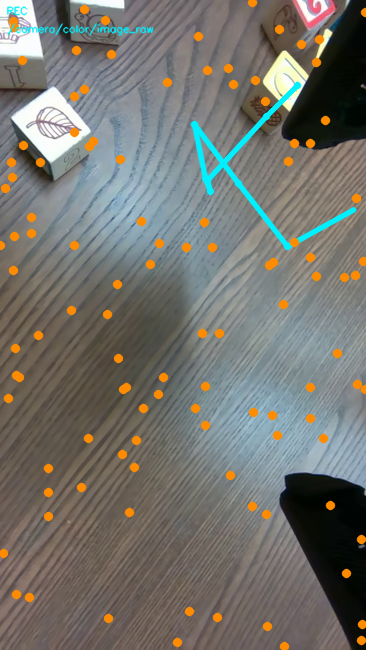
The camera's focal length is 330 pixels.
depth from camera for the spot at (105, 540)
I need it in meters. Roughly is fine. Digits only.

0.23

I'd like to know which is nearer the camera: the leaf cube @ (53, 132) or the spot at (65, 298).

leaf cube @ (53, 132)

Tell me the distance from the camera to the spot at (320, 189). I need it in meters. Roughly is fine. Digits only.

0.27

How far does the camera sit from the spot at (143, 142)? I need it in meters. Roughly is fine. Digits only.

0.22

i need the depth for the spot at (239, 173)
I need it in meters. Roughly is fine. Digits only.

0.24

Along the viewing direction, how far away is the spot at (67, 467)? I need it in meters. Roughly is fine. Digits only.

0.22

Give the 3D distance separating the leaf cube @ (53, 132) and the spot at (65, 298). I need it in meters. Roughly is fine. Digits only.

0.09

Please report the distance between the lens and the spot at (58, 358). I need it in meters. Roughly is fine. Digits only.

0.21

